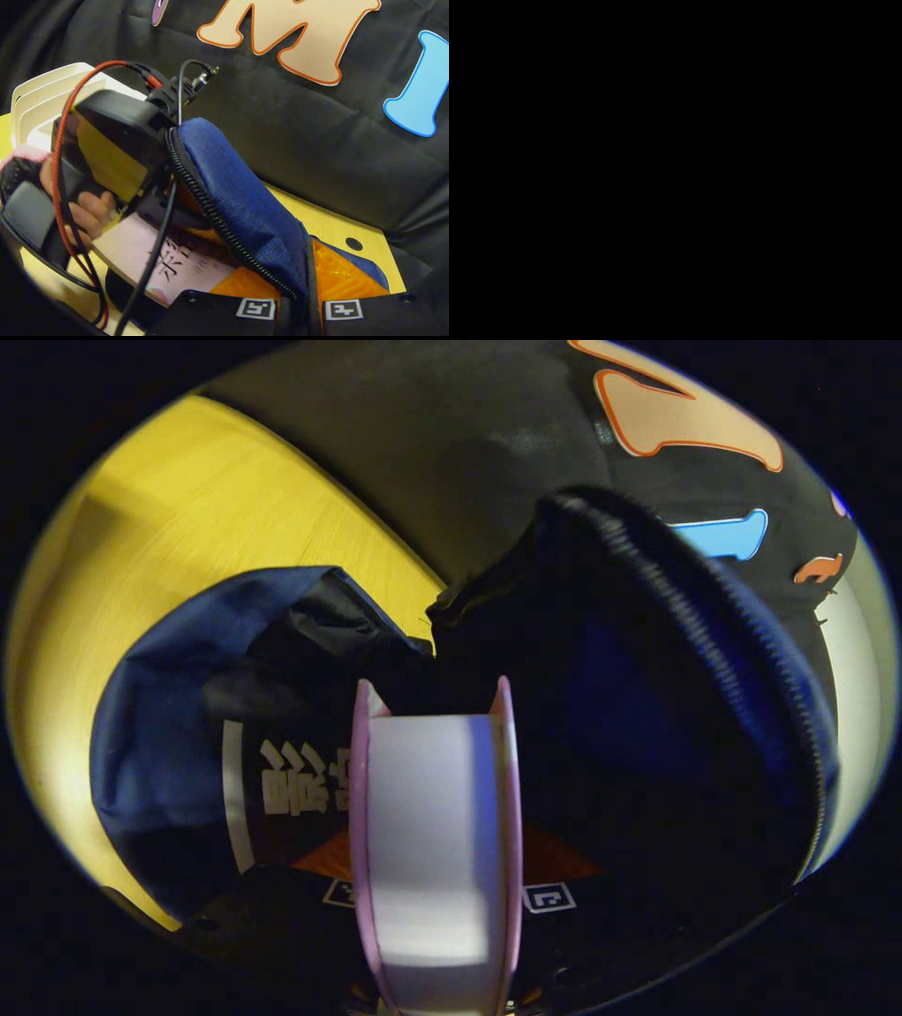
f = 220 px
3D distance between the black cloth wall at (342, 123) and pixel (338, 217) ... 30 centimetres
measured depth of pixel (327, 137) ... 45 centimetres
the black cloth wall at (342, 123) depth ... 41 centimetres
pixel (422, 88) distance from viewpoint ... 29 centimetres
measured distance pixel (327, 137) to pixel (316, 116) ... 6 centimetres
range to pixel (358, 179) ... 46 centimetres
